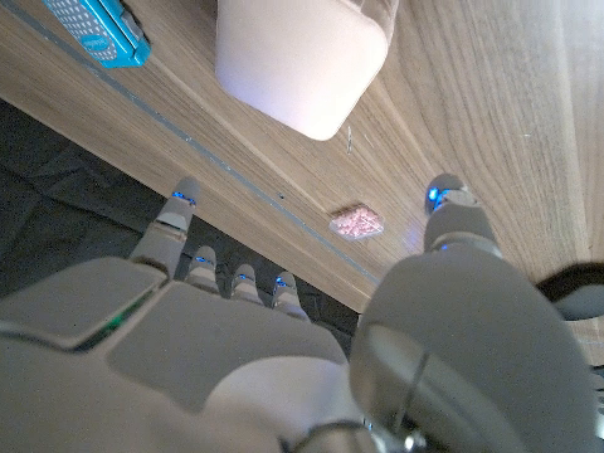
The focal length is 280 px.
I want the depth gap: how far behind the spot at [534, 173] is the spot at [106, 167]? -> roughly 34.5 centimetres
How far into the scene is the spot at [312, 145], counting from the camera? -> roughly 31.1 centimetres
Give me the range from the camera to the spot at [379, 234]. -> roughly 44.2 centimetres
In three-dimensional space, how far apart are the spot at [106, 167] and the spot at [379, 234]? -> roughly 57.1 centimetres
As seen in the photo, which lies farther from the camera: the spot at [293, 150] or the spot at [313, 96]? -> the spot at [293, 150]
Can you measure the spot at [312, 145] to the spot at [313, 96]? -> roughly 12.5 centimetres
what is distance between the spot at [293, 150] and the spot at [545, 244] -> roughly 32.0 centimetres
